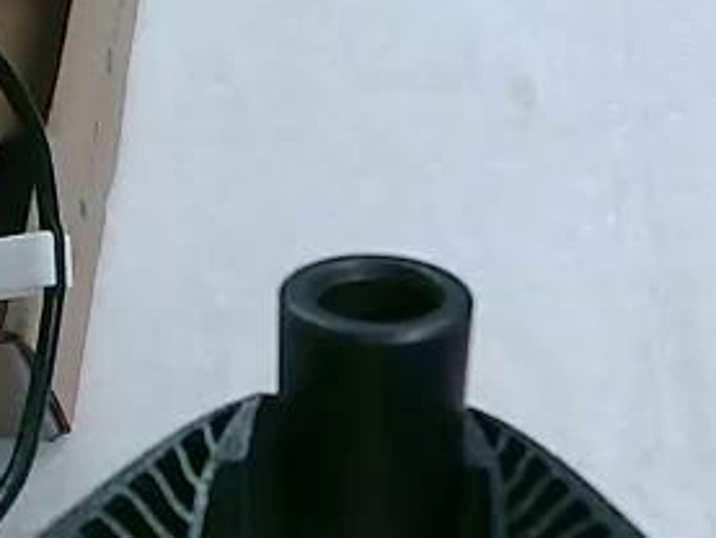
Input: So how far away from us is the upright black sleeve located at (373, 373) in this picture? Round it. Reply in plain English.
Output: The distance between the lens and the upright black sleeve located at (373, 373) is 13 cm.
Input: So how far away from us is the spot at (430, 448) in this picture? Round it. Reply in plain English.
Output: The distance between the lens and the spot at (430, 448) is 13 cm.
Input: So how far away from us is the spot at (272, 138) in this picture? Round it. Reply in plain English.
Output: The distance between the lens and the spot at (272, 138) is 33 cm.
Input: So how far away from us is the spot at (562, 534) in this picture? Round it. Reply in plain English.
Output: The distance between the lens and the spot at (562, 534) is 11 cm.
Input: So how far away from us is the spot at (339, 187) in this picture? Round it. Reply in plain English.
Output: The distance between the lens and the spot at (339, 187) is 32 cm.
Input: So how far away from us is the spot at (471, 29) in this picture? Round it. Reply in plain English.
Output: The distance between the lens and the spot at (471, 29) is 35 cm.
